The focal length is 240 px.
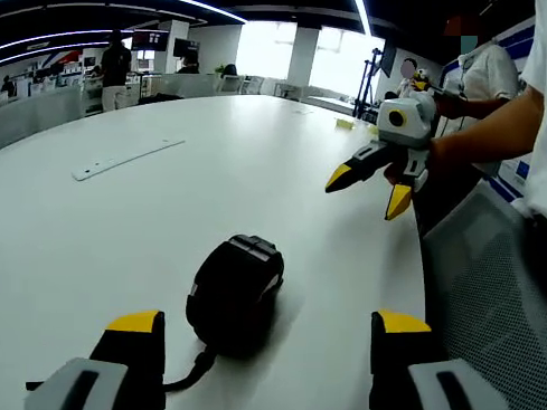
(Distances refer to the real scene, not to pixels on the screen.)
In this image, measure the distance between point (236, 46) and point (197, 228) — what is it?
704.3 centimetres

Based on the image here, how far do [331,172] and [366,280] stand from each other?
13.24 inches

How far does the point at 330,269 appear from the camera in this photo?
10.62 inches

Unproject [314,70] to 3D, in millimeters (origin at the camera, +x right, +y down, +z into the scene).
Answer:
(1019, -3383, 5207)

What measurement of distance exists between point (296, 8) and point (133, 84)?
4424mm

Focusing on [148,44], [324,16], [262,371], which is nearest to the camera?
[262,371]

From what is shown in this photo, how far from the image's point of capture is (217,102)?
4.059ft

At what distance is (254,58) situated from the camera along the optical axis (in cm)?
560.7

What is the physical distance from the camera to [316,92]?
5.179 m

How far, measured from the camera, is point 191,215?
0.314m

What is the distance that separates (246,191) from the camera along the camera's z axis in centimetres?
39.5

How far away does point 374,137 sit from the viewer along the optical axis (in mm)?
1114

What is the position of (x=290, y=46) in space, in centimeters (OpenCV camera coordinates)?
(41.2, -417.2, 519.0)

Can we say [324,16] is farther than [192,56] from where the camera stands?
Yes

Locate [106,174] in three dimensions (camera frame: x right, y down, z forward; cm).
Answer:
(-31.5, -5.8, 36.4)

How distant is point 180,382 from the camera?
0.127 metres

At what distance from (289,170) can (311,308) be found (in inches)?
13.56

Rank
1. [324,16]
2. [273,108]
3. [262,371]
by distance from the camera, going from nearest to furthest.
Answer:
[262,371] < [273,108] < [324,16]

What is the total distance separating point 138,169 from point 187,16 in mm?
7238

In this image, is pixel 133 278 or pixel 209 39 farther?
pixel 209 39

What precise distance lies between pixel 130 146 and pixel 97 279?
1.345 feet

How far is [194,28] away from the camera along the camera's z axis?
559.5 cm
